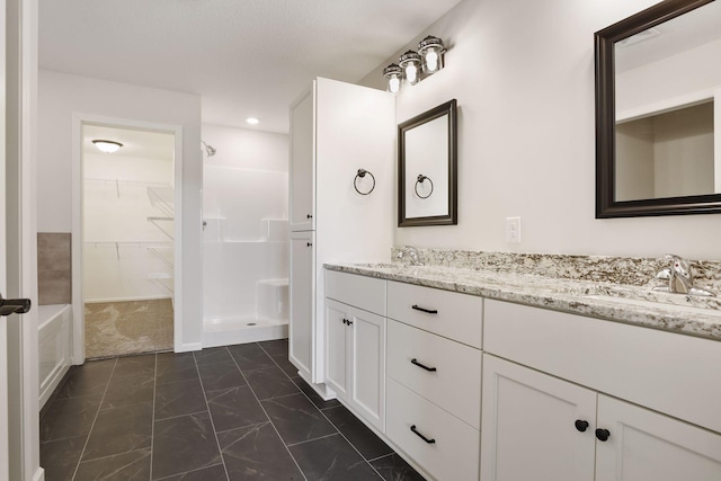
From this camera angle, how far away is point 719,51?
107 cm

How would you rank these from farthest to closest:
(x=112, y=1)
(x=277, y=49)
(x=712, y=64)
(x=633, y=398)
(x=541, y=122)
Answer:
(x=277, y=49) > (x=112, y=1) > (x=541, y=122) > (x=712, y=64) > (x=633, y=398)

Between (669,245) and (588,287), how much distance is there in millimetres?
275

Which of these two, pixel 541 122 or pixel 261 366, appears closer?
pixel 541 122

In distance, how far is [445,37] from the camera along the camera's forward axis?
7.08 feet

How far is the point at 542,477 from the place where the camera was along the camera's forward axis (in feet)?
3.37

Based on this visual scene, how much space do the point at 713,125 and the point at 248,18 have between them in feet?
7.51

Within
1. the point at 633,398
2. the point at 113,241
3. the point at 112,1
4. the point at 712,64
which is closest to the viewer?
the point at 633,398

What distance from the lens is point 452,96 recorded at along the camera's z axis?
82.0 inches

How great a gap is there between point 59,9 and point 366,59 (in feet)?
6.21

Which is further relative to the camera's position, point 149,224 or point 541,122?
point 149,224

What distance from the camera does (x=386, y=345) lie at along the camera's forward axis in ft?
5.61

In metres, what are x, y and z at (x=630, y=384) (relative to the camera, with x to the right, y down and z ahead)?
(0.62, 0.33, 0.84)

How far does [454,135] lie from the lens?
2.02m

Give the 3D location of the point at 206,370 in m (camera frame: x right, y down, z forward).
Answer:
(-1.22, 1.02, 2.88)

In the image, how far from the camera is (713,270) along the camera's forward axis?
1.08m

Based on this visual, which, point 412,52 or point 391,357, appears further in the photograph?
point 412,52

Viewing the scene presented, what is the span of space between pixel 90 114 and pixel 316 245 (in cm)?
238

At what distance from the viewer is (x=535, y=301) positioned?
1040 millimetres

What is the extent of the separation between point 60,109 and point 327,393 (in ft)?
10.1

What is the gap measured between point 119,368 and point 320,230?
82.1 inches

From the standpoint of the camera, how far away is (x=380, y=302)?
1763 millimetres

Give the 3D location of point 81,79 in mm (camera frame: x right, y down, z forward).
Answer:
(-2310, -1335, 3020)
